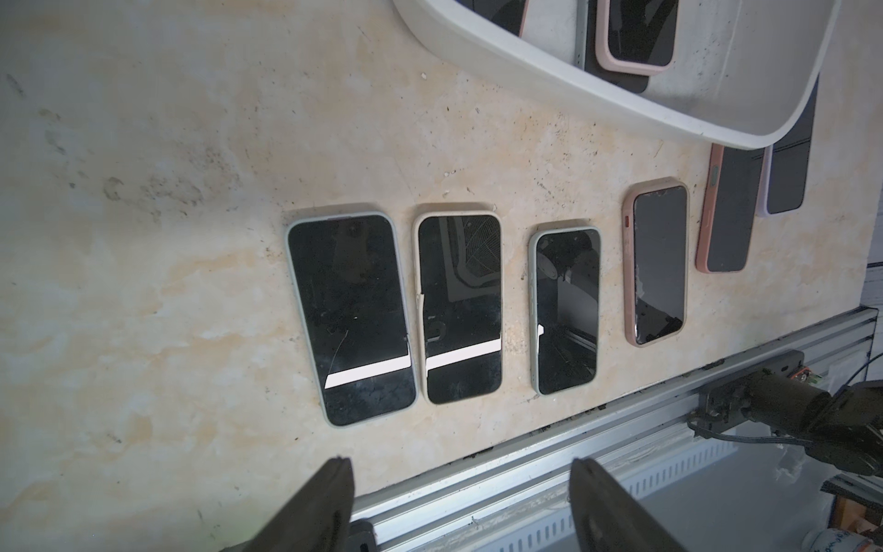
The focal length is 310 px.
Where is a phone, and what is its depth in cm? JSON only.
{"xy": [341, 250], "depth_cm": 21.4}
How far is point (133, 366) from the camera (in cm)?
19.4
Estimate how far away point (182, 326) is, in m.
0.199
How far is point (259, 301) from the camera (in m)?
0.211
